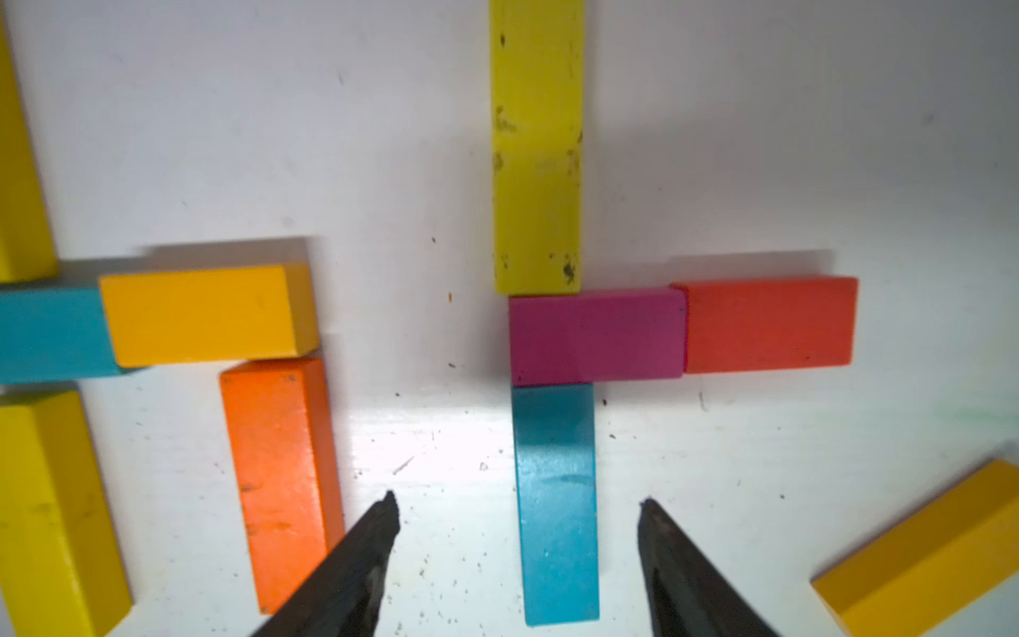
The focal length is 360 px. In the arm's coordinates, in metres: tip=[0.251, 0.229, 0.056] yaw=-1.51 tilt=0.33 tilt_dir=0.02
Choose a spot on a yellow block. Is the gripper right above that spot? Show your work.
Yellow block: pixel (538, 143)
Going straight down, the gripper lands at: (508, 436)
Gap right in the picture ≈ 0.009 m
Gap up in the picture ≈ 0.099 m
Picture right, in the arm's axes = (cos(yaw), sin(yaw)) = (cos(-1.51), sin(-1.51)) = (0.061, -0.998)
Picture up, in the arm's axes = (-sin(yaw), cos(yaw)) = (0.998, 0.061)
Move = gap right · picture right + gap up · picture up = 0.009 · (0.061, -0.998) + 0.099 · (0.998, 0.061) = (0.099, -0.003) m
New position = tip + move = (0.251, 0.229) + (0.099, -0.003) = (0.350, 0.226) m
Length of the move = √(0.099² + (-0.003)²) = 0.099 m
Lined up (within 0.02 m)? 0.099 ≥ 0.02, so no
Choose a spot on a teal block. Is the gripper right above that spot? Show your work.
Teal block: pixel (556, 496)
Going straight down, the gripper lands at: (508, 436)
Gap right in the picture ≈ 0.017 m
Gap up in the picture ≈ -0.015 m
Picture right, in the arm's axes = (cos(yaw), sin(yaw)) = (cos(-1.51), sin(-1.51)) = (0.061, -0.998)
Picture up, in the arm's axes = (-sin(yaw), cos(yaw)) = (0.998, 0.061)
Move = gap right · picture right + gap up · picture up = 0.017 · (0.061, -0.998) + (-0.015) · (0.998, 0.061) = (-0.014, -0.018) m
New position = tip + move = (0.251, 0.229) + (-0.014, -0.018) = (0.237, 0.211) m
Length of the move = √((-0.014)² + (-0.018)²) = 0.023 m
Lined up (within 0.02 m)? 0.023 ≥ 0.02, so no
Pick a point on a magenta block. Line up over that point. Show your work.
Magenta block: pixel (596, 337)
Going straight down, the gripper lands at: (508, 436)
Gap right in the picture ≈ 0.030 m
Gap up in the picture ≈ 0.040 m
Picture right, in the arm's axes = (cos(yaw), sin(yaw)) = (cos(-1.51), sin(-1.51)) = (0.061, -0.998)
Picture up, in the arm's axes = (-sin(yaw), cos(yaw)) = (0.998, 0.061)
Move = gap right · picture right + gap up · picture up = 0.030 · (0.061, -0.998) + 0.040 · (0.998, 0.061) = (0.042, -0.027) m
New position = tip + move = (0.251, 0.229) + (0.042, -0.027) = (0.293, 0.202) m
Length of the move = √(0.042² + (-0.027)²) = 0.050 m
Lined up to begin with (within 0.02 m)? 0.050 ≥ 0.02, so no
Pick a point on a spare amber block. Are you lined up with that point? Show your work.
Spare amber block: pixel (927, 552)
Going straight down, the gripper lands at: (508, 436)
Gap right in the picture ≈ 0.163 m
Gap up in the picture ≈ -0.039 m
Picture right, in the arm's axes = (cos(yaw), sin(yaw)) = (cos(-1.51), sin(-1.51)) = (0.061, -0.998)
Picture up, in the arm's axes = (-sin(yaw), cos(yaw)) = (0.998, 0.061)
Move = gap right · picture right + gap up · picture up = 0.163 · (0.061, -0.998) + (-0.039) · (0.998, 0.061) = (-0.029, -0.165) m
New position = tip + move = (0.251, 0.229) + (-0.029, -0.165) = (0.222, 0.064) m
Length of the move = √((-0.029)² + (-0.165)²) = 0.168 m
Lined up (within 0.02 m)? 0.168 ≥ 0.02, so no
